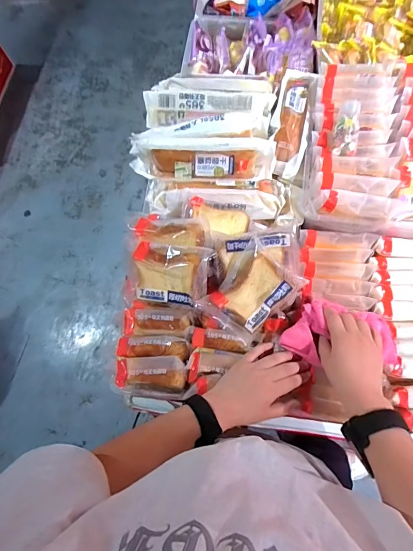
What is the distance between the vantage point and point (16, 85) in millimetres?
1715

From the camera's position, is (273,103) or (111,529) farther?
(273,103)

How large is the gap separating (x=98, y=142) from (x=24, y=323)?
91.4 centimetres

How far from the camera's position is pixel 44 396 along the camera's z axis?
1285 millimetres

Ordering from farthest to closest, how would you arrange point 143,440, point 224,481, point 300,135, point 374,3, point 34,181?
point 34,181 → point 374,3 → point 300,135 → point 143,440 → point 224,481

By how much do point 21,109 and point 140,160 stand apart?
1.454m

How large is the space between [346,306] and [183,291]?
27.0cm

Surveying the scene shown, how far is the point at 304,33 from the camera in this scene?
756 millimetres

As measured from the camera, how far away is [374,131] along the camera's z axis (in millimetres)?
575

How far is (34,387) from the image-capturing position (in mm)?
1291

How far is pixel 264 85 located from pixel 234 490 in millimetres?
663

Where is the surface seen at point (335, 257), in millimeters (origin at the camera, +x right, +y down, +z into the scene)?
(221, -31, 579)

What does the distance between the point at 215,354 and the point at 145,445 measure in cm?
17.5

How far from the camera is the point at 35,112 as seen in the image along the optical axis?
169.5 centimetres

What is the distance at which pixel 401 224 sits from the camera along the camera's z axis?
571 millimetres

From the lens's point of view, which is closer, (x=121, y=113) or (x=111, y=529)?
(x=111, y=529)

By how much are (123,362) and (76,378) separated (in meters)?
0.900

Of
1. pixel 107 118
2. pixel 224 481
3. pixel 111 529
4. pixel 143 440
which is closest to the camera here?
pixel 111 529

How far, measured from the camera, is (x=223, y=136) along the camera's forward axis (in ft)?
1.975

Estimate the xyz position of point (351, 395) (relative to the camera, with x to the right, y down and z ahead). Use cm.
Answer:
(19.2, 15.9, 44.9)

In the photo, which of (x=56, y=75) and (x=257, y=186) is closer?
(x=257, y=186)

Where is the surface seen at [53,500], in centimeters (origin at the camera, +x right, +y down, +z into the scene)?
(-12.0, 17.6, 26.6)

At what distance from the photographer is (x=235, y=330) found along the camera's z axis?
540mm
